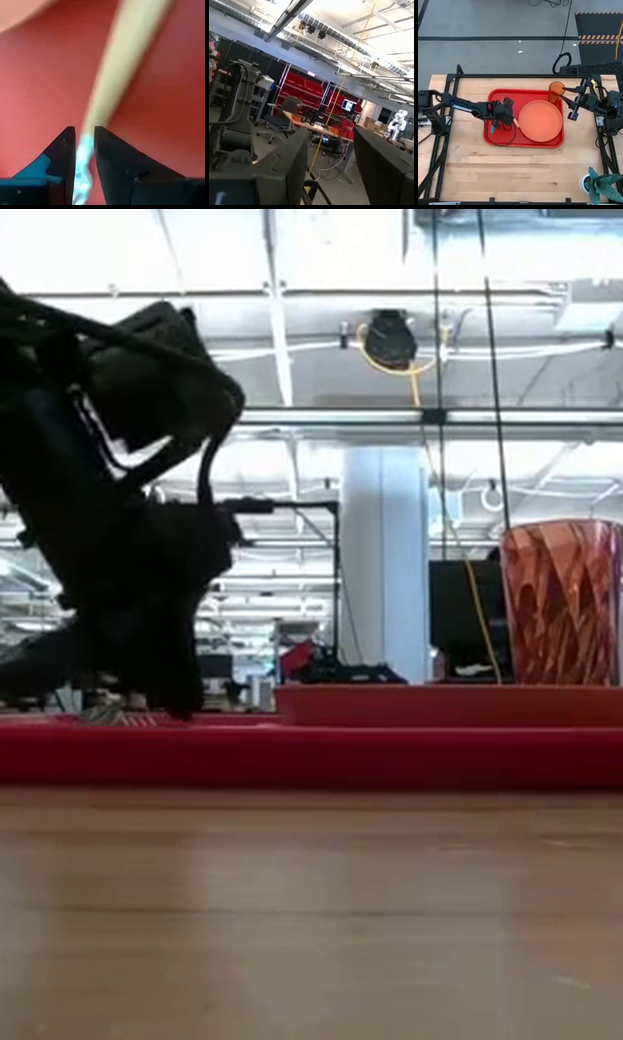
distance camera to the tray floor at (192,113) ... 100 mm.
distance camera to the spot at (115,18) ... 103 mm.
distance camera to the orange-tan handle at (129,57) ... 102 mm.
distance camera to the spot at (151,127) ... 109 mm.
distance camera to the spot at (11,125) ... 161 mm.
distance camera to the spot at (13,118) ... 159 mm.
